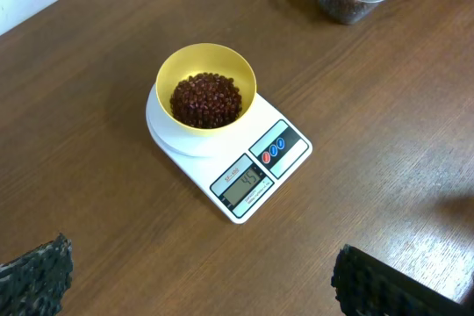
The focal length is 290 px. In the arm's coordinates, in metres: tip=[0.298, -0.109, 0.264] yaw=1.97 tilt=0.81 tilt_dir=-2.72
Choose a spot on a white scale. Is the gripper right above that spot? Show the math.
White scale: pixel (239, 162)
Where the gripper would land: (209, 263)
Gap right in the image ≈ 0.037 m
Gap up in the image ≈ 0.124 m
Image right, in the arm's axes = (cos(yaw), sin(yaw)) = (cos(1.97), sin(1.97)) = (-0.389, 0.921)
Image up, in the arm's axes = (-sin(yaw), cos(yaw)) = (-0.921, -0.389)
Move = gap right · image right + gap up · image up = 0.037 · (-0.389, 0.921) + 0.124 · (-0.921, -0.389) = (-0.129, -0.014) m
New position = tip + move = (0.298, -0.109) + (-0.129, -0.014) = (0.169, -0.123) m
Length of the move = √((-0.129)² + (-0.014)²) = 0.130 m
Lined up (within 0.02 m)? 0.130 ≥ 0.02, so no
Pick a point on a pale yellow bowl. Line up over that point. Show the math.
Pale yellow bowl: pixel (205, 57)
Where the gripper would land: (209, 263)
Gap right in the image ≈ -0.008 m
Gap up in the image ≈ 0.252 m
Image right, in the arm's axes = (cos(yaw), sin(yaw)) = (cos(1.97), sin(1.97)) = (-0.389, 0.921)
Image up, in the arm's axes = (-sin(yaw), cos(yaw)) = (-0.921, -0.389)
Move = gap right · image right + gap up · image up = -0.008 · (-0.389, 0.921) + 0.252 · (-0.921, -0.389) = (-0.229, -0.105) m
New position = tip + move = (0.298, -0.109) + (-0.229, -0.105) = (0.069, -0.214) m
Length of the move = √((-0.229)² + (-0.105)²) = 0.252 m
Lined up before the move (within 0.02 m)? 0.252 ≥ 0.02, so no
